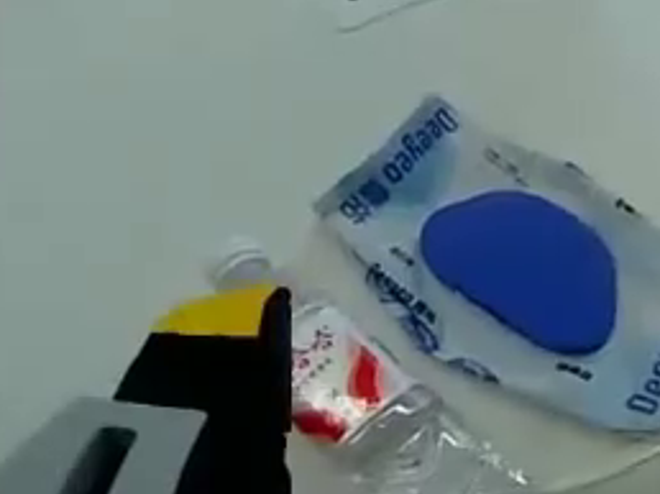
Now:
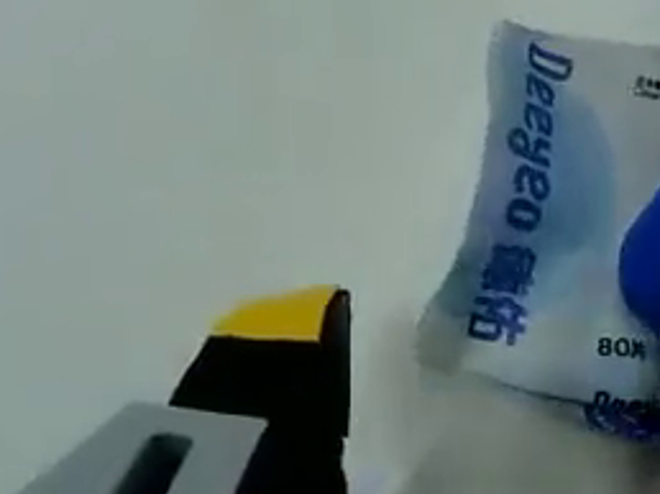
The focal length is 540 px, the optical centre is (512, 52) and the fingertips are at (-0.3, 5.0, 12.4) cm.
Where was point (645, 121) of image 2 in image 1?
[481, 170]
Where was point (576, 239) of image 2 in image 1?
[414, 200]
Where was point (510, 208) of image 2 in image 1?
[387, 166]
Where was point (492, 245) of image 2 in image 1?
[369, 178]
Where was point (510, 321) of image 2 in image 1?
[361, 214]
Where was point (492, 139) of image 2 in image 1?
[396, 133]
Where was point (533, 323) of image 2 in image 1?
[371, 221]
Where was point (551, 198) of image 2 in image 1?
[410, 174]
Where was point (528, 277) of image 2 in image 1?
[380, 201]
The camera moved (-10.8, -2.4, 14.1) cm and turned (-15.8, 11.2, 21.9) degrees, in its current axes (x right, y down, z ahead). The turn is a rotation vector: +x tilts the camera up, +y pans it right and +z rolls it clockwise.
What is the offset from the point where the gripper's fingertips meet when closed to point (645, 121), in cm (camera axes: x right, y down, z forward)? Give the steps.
Same point in image 1: (481, 170)
Lens distortion: small
With the camera's turn undone = (481, 170) rotated by (15.8, -11.2, -21.9) degrees = (395, 47)
Shift in x = 395 - 645 = -250 px
Pixels from centre = 395 - 512 = -117 px
Depth = (focal length × move right - pixels from centre × move ahead) / shift = (540 × (-10.8) - (-117) × 14.1) / (-250) = (-5832 - (-1649.7)) / (-250) = -4182.3 / (-250) = 16.7 cm
Right of the camera = (x - centre x) × depth / focal length = (645 - 512) × 16.7 / 540 = 4.1 cm
Down from the camera = (y - centre y) × depth / focal length = (121 - 52) × 16.7 / 540 = 2.1 cm
From the fingertips = (right, down, depth) - fingertips = (4.1, 2.1, 16.7) - (-0.3, 5.0, 12.4) = (4.4, -2.9, 4.3) cm
Would the fingertips close on that exact spot? no
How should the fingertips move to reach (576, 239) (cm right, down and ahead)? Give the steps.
Same point in image 1: (414, 200)
Lens distortion: small
With the camera's turn undone = (414, 200) rotated by (15.8, -11.2, -21.9) degrees = (345, 99)
Shift in x = 345 - 576 = -231 px
Pixels from centre = 345 - 512 = -167 px
Depth = (focal length × move right - pixels from centre × move ahead) / shift = (540 × (-10.8) - (-167) × 14.1) / (-231) = (-5832 - (-2354.7)) / (-231) = -3477.3 / (-231) = 15.1 cm
Right of the camera ≈ 1.9 cm
Down from the camera ≈ 5.5 cm
From the fingertips = (right, down, depth) - fingertips = (1.9, 5.5, 15.1) - (-0.3, 5.0, 12.4) = (2.2, 0.5, 2.7) cm
Would the fingertips close on that exact spot? no
